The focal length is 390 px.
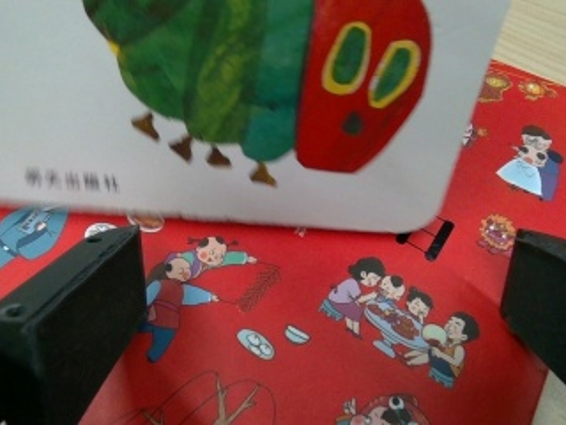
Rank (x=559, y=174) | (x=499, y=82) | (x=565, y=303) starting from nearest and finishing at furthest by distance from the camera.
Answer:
(x=565, y=303), (x=559, y=174), (x=499, y=82)

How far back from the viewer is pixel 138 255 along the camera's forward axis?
79 millimetres

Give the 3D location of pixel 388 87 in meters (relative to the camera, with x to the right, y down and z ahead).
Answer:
(0.023, -0.028, 0.085)

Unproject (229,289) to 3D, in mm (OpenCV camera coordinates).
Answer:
(-14, 20, 98)

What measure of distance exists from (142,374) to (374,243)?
0.07 m

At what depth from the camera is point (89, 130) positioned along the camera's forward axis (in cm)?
9.2

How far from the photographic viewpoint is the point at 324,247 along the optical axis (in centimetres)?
10.5

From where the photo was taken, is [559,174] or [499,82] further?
[499,82]

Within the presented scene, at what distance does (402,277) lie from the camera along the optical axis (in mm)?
100

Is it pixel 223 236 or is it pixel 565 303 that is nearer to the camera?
pixel 565 303

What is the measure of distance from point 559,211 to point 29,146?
146mm

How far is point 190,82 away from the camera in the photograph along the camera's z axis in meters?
0.09

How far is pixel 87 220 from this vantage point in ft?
0.36

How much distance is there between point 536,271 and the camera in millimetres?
73

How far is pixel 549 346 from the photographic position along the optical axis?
0.234ft

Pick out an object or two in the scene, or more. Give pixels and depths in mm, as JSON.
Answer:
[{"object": "white caterpillar book", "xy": [177, 107], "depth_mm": 89}]

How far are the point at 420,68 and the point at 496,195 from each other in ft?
0.17

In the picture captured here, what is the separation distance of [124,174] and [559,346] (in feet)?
0.33
